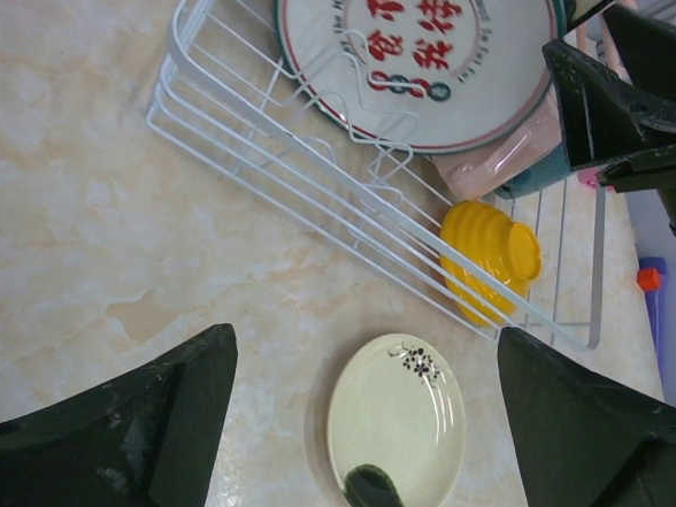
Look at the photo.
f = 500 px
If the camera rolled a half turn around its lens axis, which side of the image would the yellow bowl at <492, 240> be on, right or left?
Left
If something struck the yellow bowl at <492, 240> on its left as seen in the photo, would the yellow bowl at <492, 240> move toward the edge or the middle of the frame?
The edge
